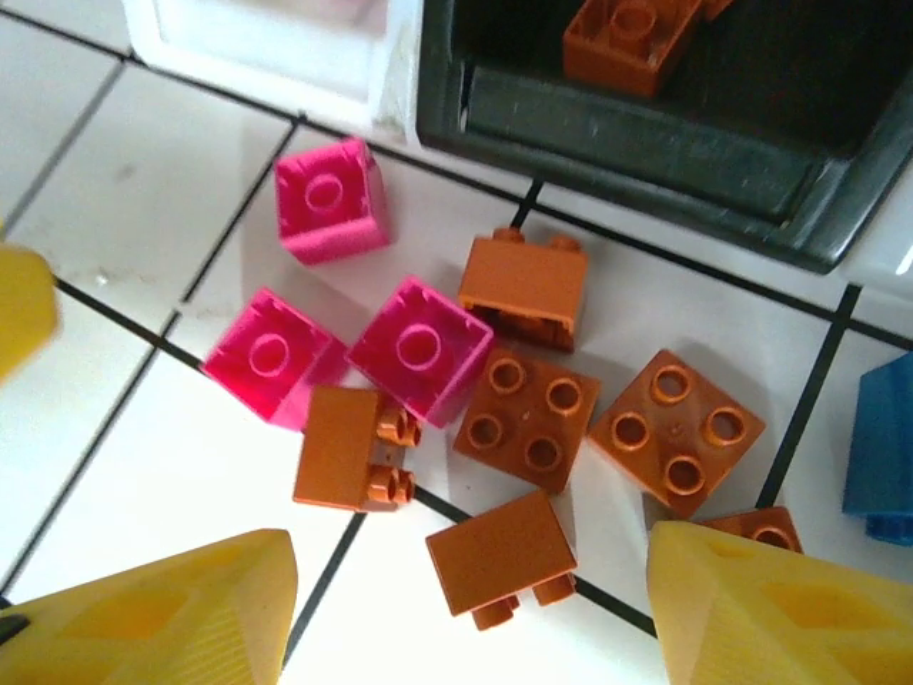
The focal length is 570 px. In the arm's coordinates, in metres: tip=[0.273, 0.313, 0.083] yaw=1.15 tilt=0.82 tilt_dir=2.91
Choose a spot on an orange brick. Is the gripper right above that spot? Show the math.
Orange brick: at (508, 550)
Where the gripper would land: (502, 553)
Error right in the picture ≈ 0.001 m
Error up in the picture ≈ 0.000 m
Picture right, in the arm's axes = (cos(yaw), sin(yaw)) = (cos(1.15), sin(1.15)) = (0.408, 0.913)
Picture up, in the arm's axes = (-sin(yaw), cos(yaw)) = (-0.913, 0.408)
Move = error right × picture right + error up × picture up = 0.001 × (0.408, 0.913) + 0.000 × (-0.913, 0.408) = (0.000, 0.001) m
New position = tip + move = (0.273, 0.313) + (0.000, 0.001) = (0.273, 0.314) m
Distance to move = √(0.000² + 0.001²) = 0.001 m
Lined up (within 0.02 m)? 0.001 < 0.02, so yes
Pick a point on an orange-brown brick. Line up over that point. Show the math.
Orange-brown brick: at (674, 428)
Where the gripper would land: (502, 553)
Error right in the picture ≈ 0.043 m
Error up in the picture ≈ 0.029 m
Picture right, in the arm's axes = (cos(yaw), sin(yaw)) = (cos(1.15), sin(1.15)) = (0.408, 0.913)
Picture up, in the arm's axes = (-sin(yaw), cos(yaw)) = (-0.913, 0.408)
Move = error right × picture right + error up × picture up = 0.043 × (0.408, 0.913) + 0.029 × (-0.913, 0.408) = (-0.009, 0.051) m
New position = tip + move = (0.273, 0.313) + (-0.009, 0.051) = (0.264, 0.364) m
Distance to move = √((-0.009)² + 0.051²) = 0.052 m
Lined up to begin with (within 0.02 m)? 0.052 ≥ 0.02, so no
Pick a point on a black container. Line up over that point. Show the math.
Black container: at (772, 146)
Where the gripper would land: (502, 553)
Error right in the picture ≈ 0.070 m
Error up in the picture ≈ 0.089 m
Picture right, in the arm's axes = (cos(yaw), sin(yaw)) = (cos(1.15), sin(1.15)) = (0.408, 0.913)
Picture up, in the arm's axes = (-sin(yaw), cos(yaw)) = (-0.913, 0.408)
Move = error right × picture right + error up × picture up = 0.070 × (0.408, 0.913) + 0.089 × (-0.913, 0.408) = (-0.053, 0.100) m
New position = tip + move = (0.273, 0.313) + (-0.053, 0.100) = (0.220, 0.413) m
Distance to move = √((-0.053)² + 0.100²) = 0.113 m
Lined up to begin with (within 0.02 m)? 0.113 ≥ 0.02, so no
